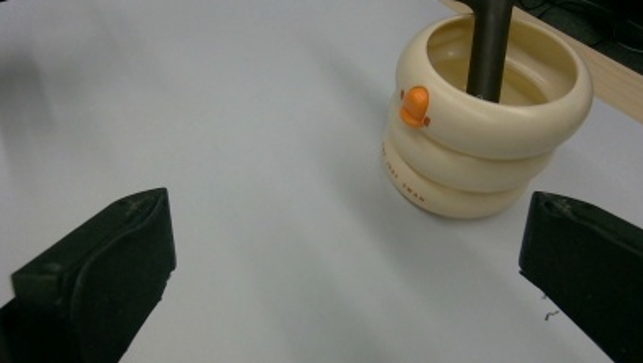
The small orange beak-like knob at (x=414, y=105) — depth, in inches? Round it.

7 inches

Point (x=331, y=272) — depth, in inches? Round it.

9 inches

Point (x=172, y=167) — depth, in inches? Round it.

11 inches

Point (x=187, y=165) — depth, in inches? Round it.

11 inches

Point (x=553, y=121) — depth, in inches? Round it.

7 inches

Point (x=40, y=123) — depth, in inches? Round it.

12 inches

